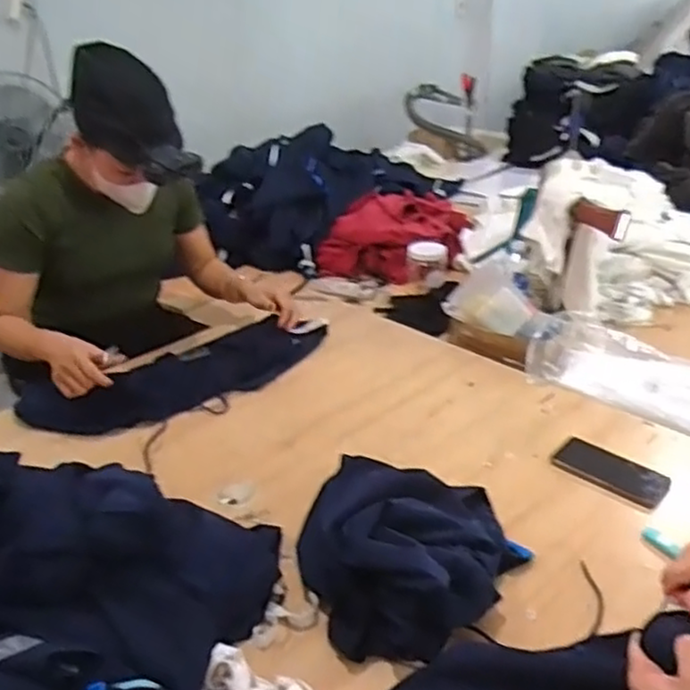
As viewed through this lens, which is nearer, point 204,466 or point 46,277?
point 204,466

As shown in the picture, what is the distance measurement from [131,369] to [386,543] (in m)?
0.69

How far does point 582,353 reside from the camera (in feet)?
4.39

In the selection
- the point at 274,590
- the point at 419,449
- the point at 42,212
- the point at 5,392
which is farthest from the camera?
the point at 5,392

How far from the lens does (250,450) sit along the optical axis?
3.941 ft

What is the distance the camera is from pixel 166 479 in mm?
1118

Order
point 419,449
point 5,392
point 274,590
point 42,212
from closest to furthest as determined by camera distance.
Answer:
point 274,590
point 419,449
point 42,212
point 5,392

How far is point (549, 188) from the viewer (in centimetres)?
150.2

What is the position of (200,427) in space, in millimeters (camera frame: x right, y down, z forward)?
(-248, 141, 1197)

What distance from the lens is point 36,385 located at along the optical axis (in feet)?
3.98

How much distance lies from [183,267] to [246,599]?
88.5 centimetres

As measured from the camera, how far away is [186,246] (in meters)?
1.51

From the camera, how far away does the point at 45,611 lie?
25.18 inches

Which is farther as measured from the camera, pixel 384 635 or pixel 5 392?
pixel 5 392

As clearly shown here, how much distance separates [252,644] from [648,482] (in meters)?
0.63

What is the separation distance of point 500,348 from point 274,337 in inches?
18.03

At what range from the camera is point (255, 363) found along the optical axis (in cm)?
137.4

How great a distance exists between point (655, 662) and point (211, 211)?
1.61m

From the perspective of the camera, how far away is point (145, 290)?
4.982 ft

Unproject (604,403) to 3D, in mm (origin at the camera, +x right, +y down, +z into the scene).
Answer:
(456, 103, 1216)

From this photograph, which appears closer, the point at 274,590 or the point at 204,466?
the point at 274,590

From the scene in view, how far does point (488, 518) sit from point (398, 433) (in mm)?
218

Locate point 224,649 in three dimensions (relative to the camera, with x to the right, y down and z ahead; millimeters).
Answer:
(-133, 335, 767)
